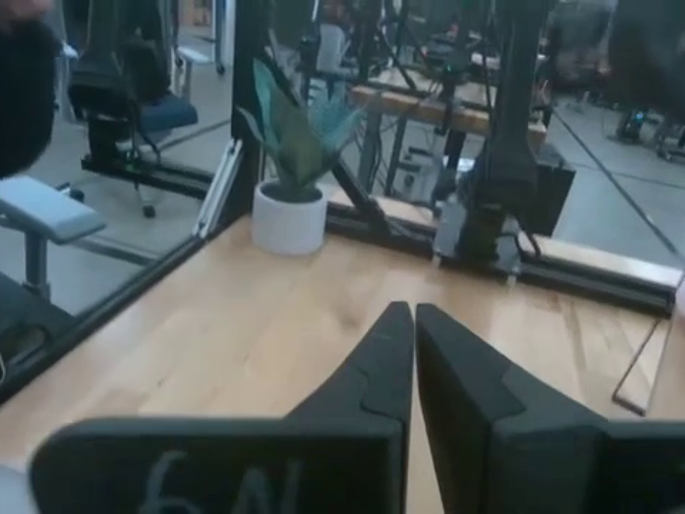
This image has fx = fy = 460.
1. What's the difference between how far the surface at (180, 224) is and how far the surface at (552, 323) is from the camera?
around 188.5 cm
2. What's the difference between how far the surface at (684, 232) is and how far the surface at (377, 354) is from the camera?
around 308.3 cm
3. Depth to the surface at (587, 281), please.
around 64.6 cm
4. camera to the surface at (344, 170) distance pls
around 64.5 cm
